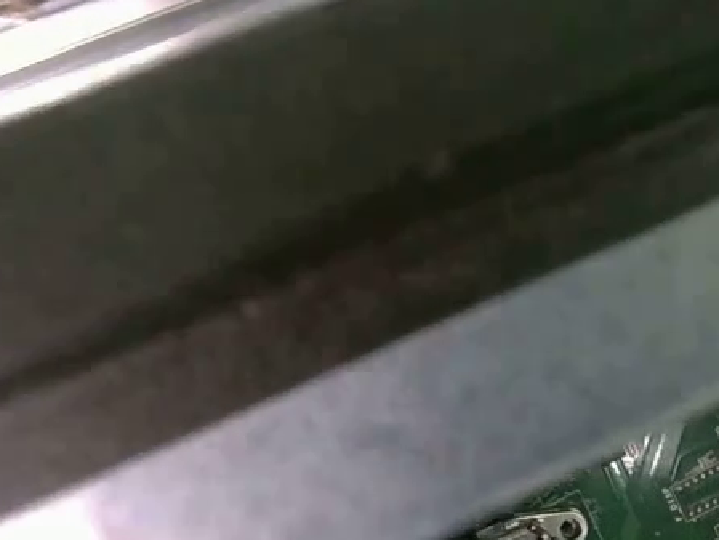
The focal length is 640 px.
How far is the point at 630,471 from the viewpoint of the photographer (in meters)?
0.167

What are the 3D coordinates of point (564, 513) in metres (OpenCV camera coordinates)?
(0.055, 0.066, 0.164)

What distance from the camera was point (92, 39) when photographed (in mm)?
212

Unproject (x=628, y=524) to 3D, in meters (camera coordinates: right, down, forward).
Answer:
(0.073, 0.069, 0.165)

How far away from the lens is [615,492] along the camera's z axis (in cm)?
16.6

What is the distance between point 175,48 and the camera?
210mm

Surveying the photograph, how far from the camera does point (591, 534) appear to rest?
0.164 m

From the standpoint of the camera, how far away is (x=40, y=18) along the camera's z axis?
212mm

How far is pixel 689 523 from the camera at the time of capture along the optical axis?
16.5 cm

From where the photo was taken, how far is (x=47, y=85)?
210mm

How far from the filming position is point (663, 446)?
6.62 inches
